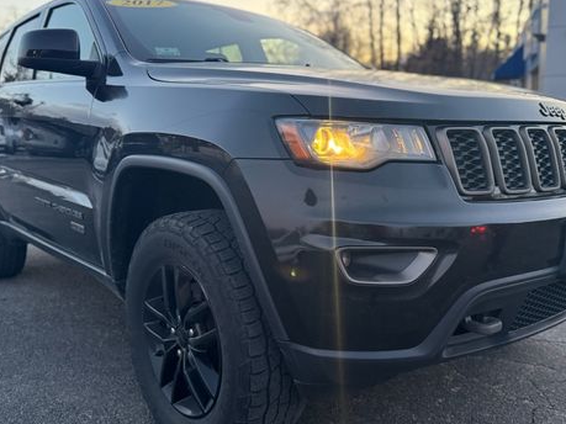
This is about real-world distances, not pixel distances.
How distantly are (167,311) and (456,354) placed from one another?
1.01m

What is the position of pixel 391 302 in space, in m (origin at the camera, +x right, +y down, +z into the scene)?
(0.29, 0.24, 1.59)

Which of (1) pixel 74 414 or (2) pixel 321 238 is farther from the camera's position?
(1) pixel 74 414

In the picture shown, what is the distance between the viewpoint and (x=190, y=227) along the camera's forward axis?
1908mm

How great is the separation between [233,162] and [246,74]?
51 cm

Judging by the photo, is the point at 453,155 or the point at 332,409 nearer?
the point at 453,155

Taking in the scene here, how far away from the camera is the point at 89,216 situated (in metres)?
2.57

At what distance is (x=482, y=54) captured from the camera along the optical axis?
31.8 m

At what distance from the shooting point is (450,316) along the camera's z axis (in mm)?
1646

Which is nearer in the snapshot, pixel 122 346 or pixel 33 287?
pixel 122 346

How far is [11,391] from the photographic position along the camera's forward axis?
259 cm

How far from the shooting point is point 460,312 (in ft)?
5.41

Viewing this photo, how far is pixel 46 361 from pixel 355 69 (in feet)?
6.73

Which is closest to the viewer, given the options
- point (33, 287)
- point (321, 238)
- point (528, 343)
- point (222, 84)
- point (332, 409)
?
point (321, 238)

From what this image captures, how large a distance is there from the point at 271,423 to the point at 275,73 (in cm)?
118

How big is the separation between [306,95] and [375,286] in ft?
1.88

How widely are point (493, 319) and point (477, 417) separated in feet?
2.25

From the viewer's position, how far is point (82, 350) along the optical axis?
9.94 feet

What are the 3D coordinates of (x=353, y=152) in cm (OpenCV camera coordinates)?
(19, -16, 163)

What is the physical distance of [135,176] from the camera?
223 centimetres

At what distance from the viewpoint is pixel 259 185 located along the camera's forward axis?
167cm

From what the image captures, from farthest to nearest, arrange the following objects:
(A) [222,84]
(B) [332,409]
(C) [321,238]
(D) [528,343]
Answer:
(D) [528,343] → (B) [332,409] → (A) [222,84] → (C) [321,238]

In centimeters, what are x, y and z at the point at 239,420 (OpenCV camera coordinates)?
(-13, 63, 180)
